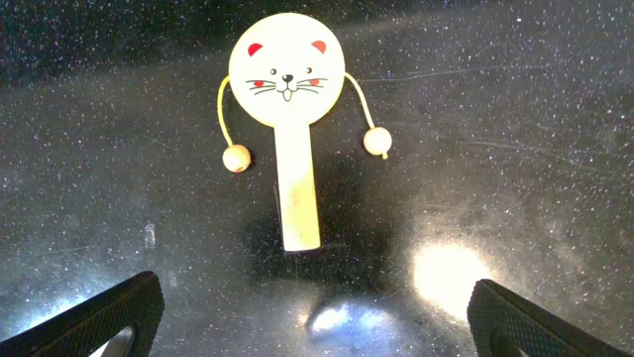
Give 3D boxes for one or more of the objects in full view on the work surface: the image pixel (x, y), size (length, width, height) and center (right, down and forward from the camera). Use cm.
- wooden rattle drum toy: [286, 70], [8.5, 6.5, 1.9], [-0.8, -2.0, 13.8] cm

